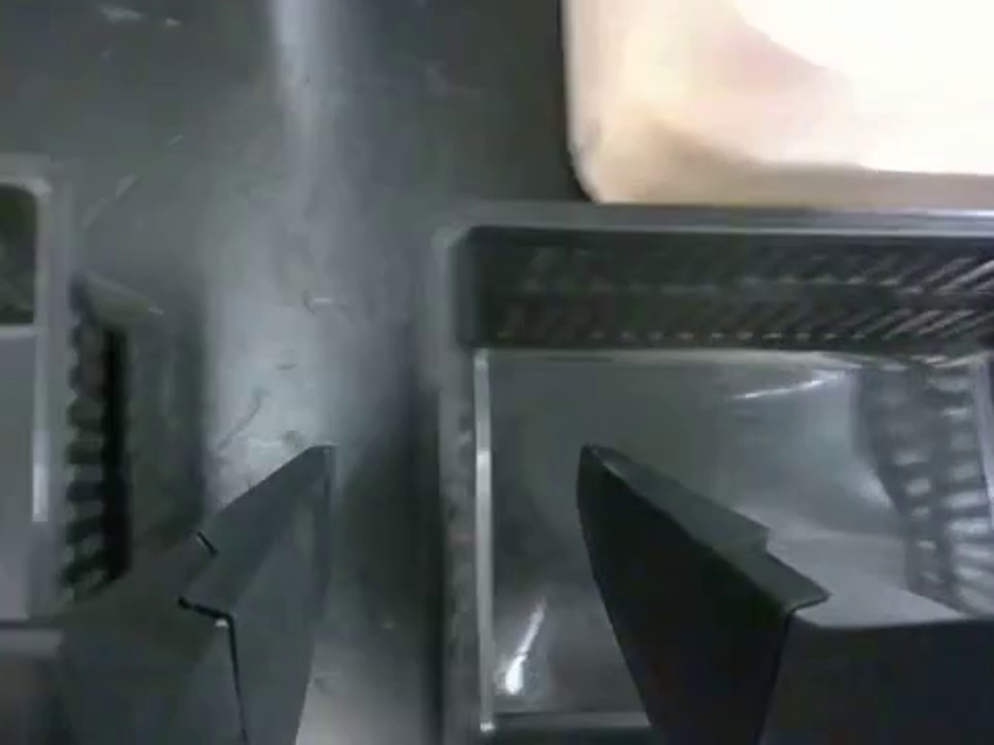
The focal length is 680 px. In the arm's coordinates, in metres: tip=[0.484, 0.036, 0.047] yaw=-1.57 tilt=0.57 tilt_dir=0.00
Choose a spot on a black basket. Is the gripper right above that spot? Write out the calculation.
Black basket: pixel (725, 456)
Spot straight below the gripper: (451, 499)
Gap right in the picture ≈ 0.067 m
Gap up in the picture ≈ 0.010 m
Picture right, in the arm's axes = (cos(yaw), sin(yaw)) = (cos(-1.57), sin(-1.57)) = (0.001, -1.000)
Picture up, in the arm's axes = (-sin(yaw), cos(yaw)) = (1.000, 0.001)
Move = gap right · picture right + gap up · picture up = 0.067 · (0.001, -1.000) + 0.010 · (1.000, 0.001) = (0.010, -0.067) m
New position = tip + move = (0.484, 0.036) + (0.010, -0.067) = (0.494, -0.031) m
Distance to move = √(0.010² + (-0.067)²) = 0.068 m
Lined up (within 0.02 m)? 0.068 ≥ 0.02, so no
